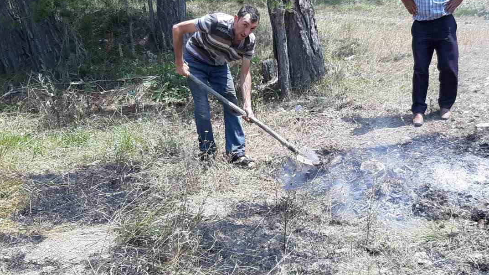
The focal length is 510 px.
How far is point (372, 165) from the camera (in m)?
4.039
